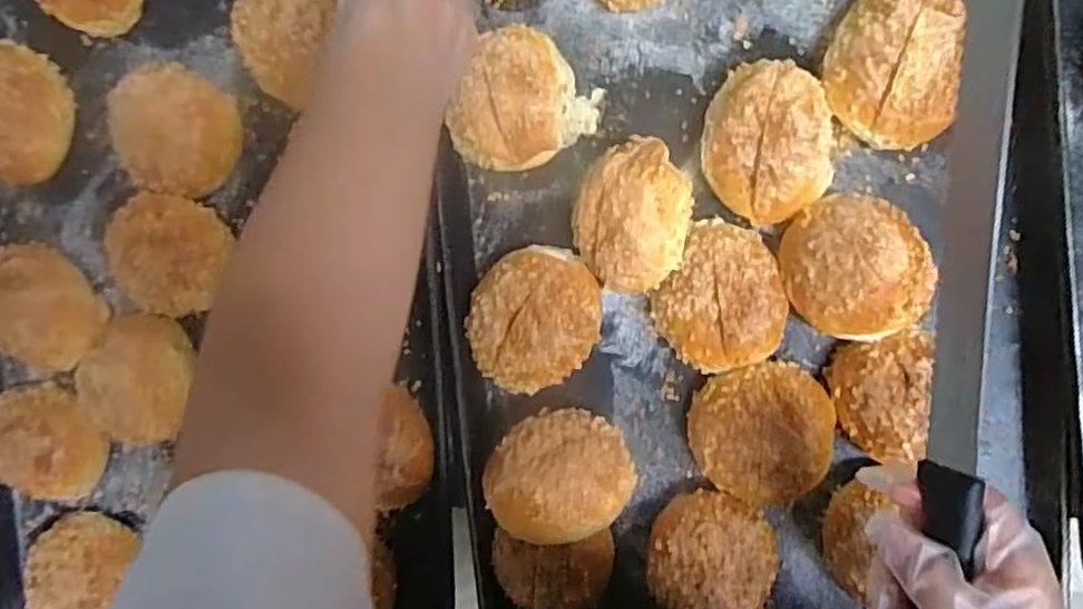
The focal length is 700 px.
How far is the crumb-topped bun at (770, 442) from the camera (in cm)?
47.6
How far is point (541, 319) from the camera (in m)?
0.469
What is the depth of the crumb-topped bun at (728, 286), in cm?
47.6
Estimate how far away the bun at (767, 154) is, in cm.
46.5
